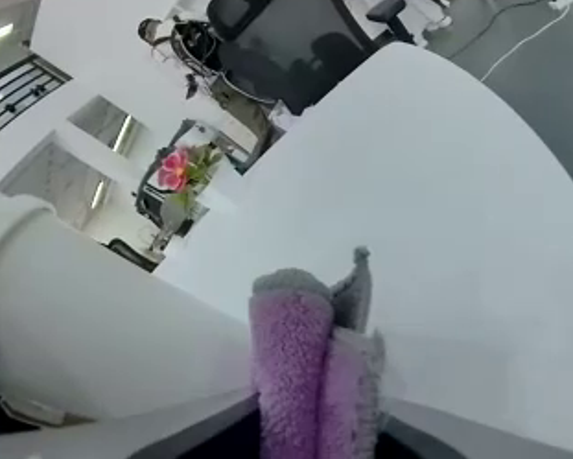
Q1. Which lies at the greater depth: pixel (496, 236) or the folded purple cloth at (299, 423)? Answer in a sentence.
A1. Checking pixel (496, 236) against the folded purple cloth at (299, 423), the farther from the camera turns out to be pixel (496, 236).

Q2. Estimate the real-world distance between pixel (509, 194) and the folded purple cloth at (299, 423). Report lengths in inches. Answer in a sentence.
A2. The segment joining pixel (509, 194) and the folded purple cloth at (299, 423) has a length of 5.9 inches.

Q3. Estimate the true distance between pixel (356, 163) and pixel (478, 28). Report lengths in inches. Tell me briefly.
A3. The Euclidean distance from pixel (356, 163) to pixel (478, 28) measures 90.0 inches.

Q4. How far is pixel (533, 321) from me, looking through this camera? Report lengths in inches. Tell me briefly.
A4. The z-distance from the camera to pixel (533, 321) is 3.3 inches.

